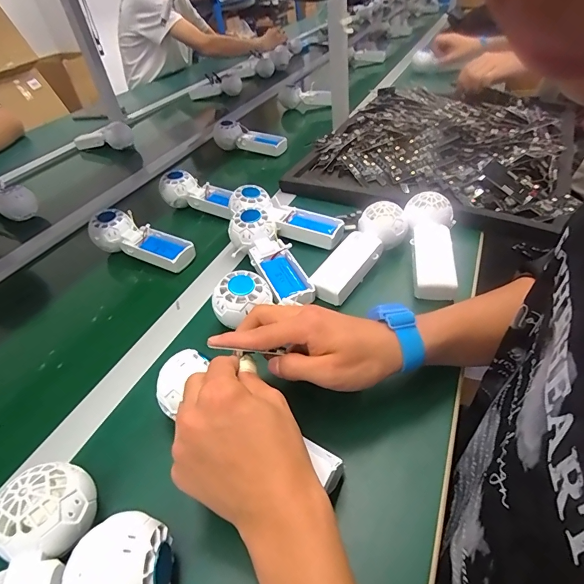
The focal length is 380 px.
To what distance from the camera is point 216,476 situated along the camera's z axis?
23.4 centimetres

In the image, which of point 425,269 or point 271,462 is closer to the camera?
point 271,462

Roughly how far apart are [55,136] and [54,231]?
725 millimetres

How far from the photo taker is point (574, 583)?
0.147 m

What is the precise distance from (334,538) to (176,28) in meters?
1.693

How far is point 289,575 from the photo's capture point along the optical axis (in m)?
0.210

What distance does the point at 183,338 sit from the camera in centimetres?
43.9

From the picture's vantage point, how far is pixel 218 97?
1220mm

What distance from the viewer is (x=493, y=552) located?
213 mm

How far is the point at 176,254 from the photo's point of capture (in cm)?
53.3

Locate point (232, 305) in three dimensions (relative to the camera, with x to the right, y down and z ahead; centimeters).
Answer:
(-6.2, 1.4, 39.7)

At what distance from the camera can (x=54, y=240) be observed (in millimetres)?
645

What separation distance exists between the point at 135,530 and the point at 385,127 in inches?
27.61

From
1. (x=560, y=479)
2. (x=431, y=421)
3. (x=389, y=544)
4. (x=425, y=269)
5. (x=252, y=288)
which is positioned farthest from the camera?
(x=425, y=269)

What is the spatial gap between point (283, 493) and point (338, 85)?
80.3 centimetres

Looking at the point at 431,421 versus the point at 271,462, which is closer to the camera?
the point at 271,462

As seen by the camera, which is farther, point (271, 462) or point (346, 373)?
point (346, 373)

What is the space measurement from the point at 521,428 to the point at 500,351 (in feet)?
0.492

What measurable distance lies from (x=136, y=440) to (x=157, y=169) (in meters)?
0.630

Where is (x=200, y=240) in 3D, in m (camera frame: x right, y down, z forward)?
(-0.143, -0.081, 0.603)

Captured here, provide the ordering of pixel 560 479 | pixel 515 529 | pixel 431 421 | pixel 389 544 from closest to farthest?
pixel 560 479, pixel 515 529, pixel 389 544, pixel 431 421

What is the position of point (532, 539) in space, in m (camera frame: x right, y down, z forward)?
(0.114, 0.117, 0.182)

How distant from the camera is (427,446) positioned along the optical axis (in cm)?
32.4
